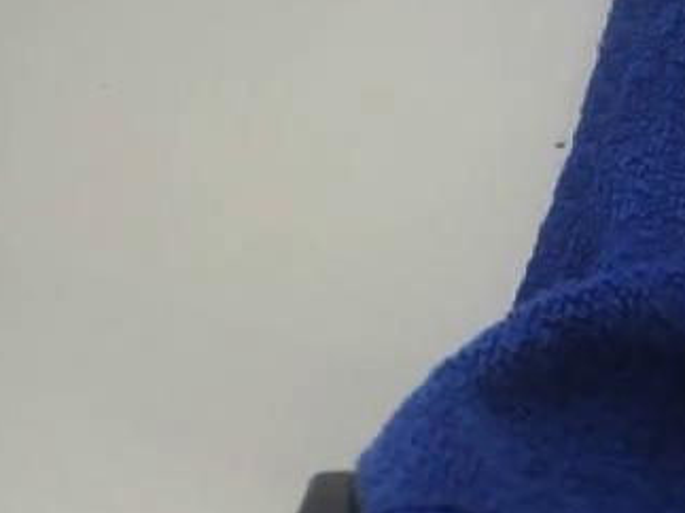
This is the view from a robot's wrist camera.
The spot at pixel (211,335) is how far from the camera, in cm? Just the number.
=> 21.5
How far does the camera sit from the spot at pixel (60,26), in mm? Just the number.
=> 259
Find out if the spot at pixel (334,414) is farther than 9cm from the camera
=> Yep
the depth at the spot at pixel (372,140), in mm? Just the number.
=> 205
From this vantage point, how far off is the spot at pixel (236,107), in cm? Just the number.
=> 22.5
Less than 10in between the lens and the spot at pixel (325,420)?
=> Yep
